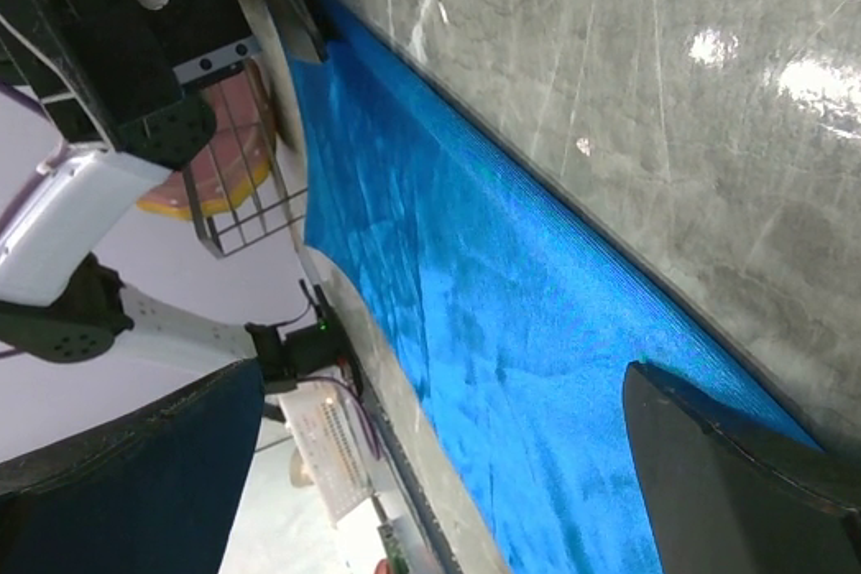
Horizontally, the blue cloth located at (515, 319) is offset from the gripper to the right.
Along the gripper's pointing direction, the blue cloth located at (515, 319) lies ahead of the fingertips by five centimetres.
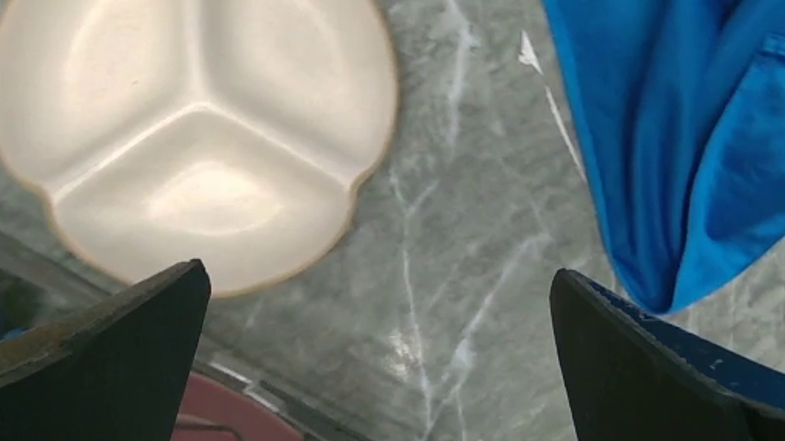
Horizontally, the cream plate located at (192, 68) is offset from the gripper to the left.
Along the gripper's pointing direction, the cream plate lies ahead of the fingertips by eighteen centimetres.
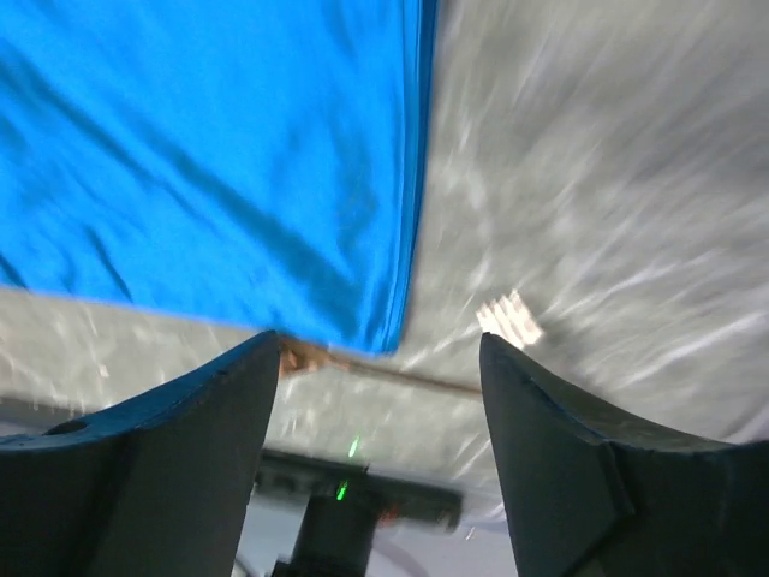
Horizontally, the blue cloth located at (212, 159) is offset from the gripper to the left.
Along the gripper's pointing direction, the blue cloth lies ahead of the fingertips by nine centimetres.
